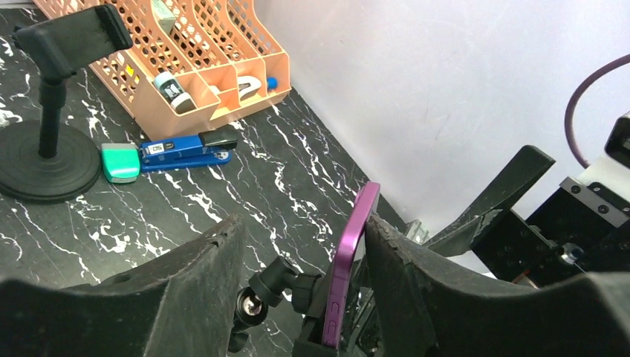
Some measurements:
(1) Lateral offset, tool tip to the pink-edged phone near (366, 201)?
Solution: For the pink-edged phone near (366, 201): 3.1 cm right.
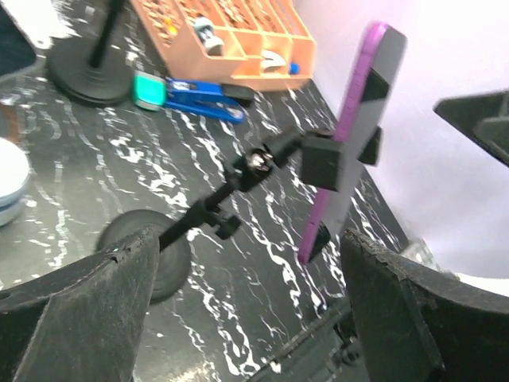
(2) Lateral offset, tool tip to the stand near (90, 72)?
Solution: For the stand near (90, 72): 21.6 cm left.
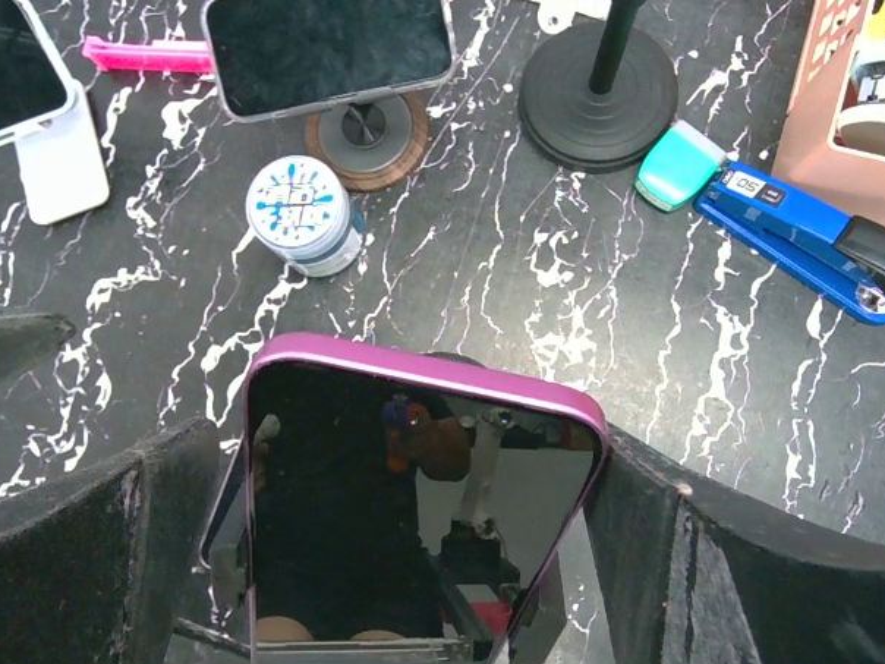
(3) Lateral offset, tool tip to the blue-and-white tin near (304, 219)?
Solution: For the blue-and-white tin near (304, 219): 6.7 cm left.
